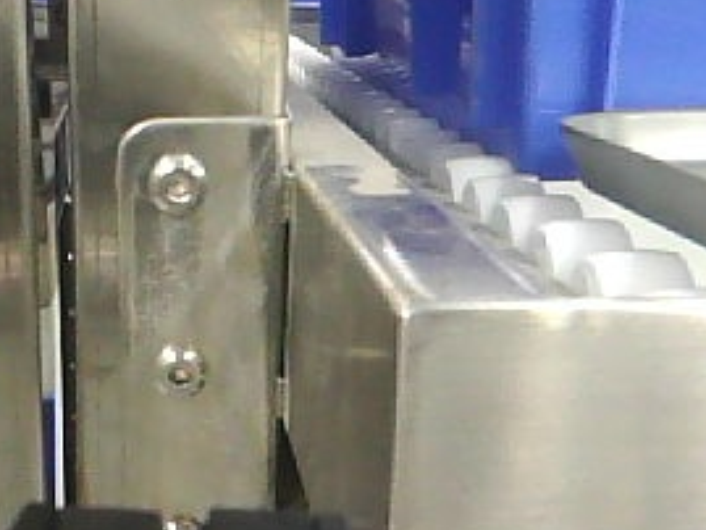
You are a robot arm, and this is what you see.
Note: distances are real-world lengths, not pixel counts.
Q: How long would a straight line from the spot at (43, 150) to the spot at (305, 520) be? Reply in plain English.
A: Just about 20.1 cm.
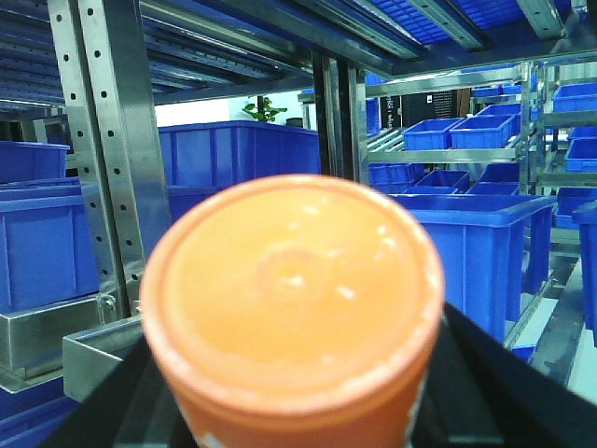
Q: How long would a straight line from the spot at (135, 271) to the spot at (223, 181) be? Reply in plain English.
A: Just about 41.9 cm.
